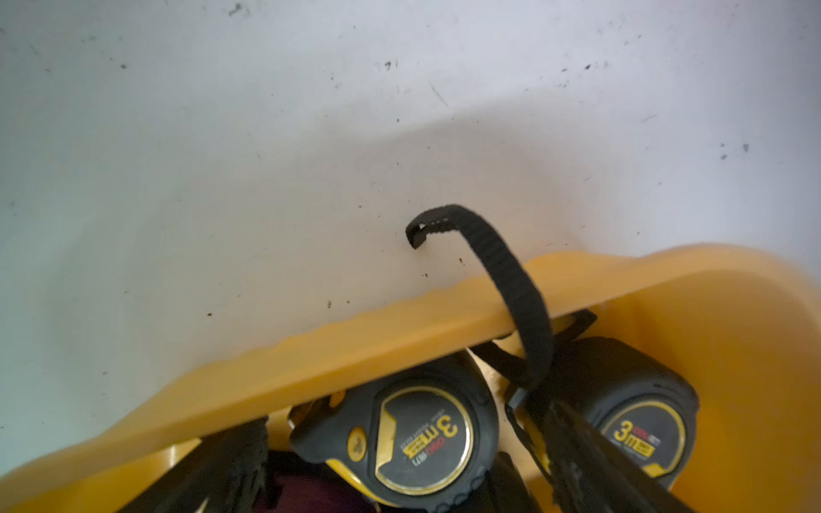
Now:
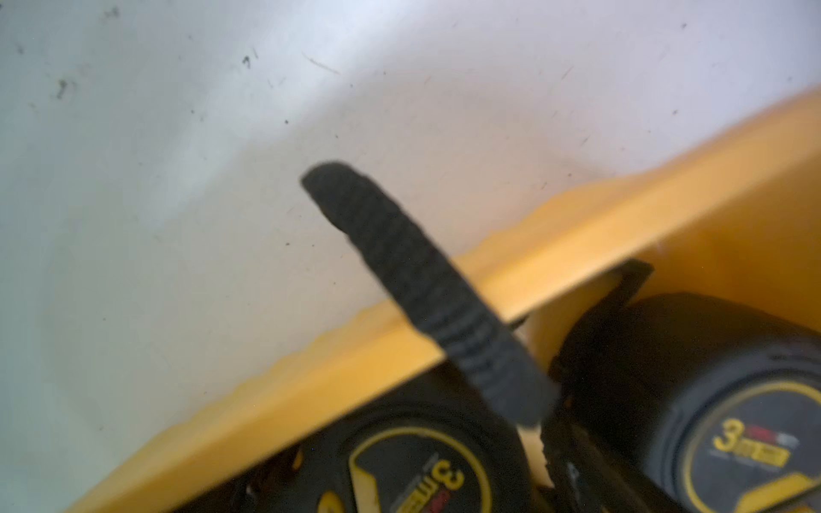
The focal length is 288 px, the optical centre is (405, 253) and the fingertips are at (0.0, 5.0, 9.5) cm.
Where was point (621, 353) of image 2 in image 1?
[567, 368]
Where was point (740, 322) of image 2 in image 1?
[641, 361]
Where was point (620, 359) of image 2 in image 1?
[566, 371]
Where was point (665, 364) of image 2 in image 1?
[595, 378]
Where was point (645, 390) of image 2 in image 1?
[581, 393]
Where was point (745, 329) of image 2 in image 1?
[643, 365]
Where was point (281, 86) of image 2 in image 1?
[405, 94]
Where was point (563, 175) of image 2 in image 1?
[562, 243]
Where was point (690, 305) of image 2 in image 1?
[615, 349]
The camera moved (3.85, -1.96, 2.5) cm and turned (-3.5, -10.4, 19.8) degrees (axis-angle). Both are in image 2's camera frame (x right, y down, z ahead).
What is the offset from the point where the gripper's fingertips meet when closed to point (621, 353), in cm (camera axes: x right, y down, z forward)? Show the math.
In image 1: (567, 368)
Lens distortion: small
Without the rotation = (567, 368) rotated by (3.5, 10.4, -19.8) degrees = (672, 285)
Shift in y = 285 - 353 = -68 px
Pixels from centre = 285 - 253 = 32 px
Depth = (focal length * move down - pixels from centre * move ahead) / shift = (288 * (-1.96) - 32 * 2.5) / (-68) = (-564.48 - 80) / (-68) = -644.48 / (-68) = 9.5 cm
Right of the camera ~ 7.1 cm
Down from the camera ~ 3.1 cm
Offset = (right, down, depth) - fingertips = (7.1, 3.1, 9.5) - (0.0, 5.0, 9.5) = (7.1, -1.9, 0.0) cm
Would the fingertips close on that exact spot? no
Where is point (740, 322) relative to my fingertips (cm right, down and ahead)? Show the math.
In image 1: (641, 361)
Lens distortion: small, but non-square pixels can throw off triangulation
Depth ~ 7.8 cm
Right of the camera = (x - centre x) * depth / focal length = (740 - 405) * 7.8 / 288 = 9.1 cm
Down from the camera = (y - centre y) * depth / focal length = (322 - 253) * 7.8 / 288 = 1.9 cm
Offset = (right, down, depth) - fingertips = (9.1, 1.9, 7.8) - (0.0, 5.0, 9.5) = (9.1, -3.1, -1.7) cm
Would the fingertips close on that exact spot? no
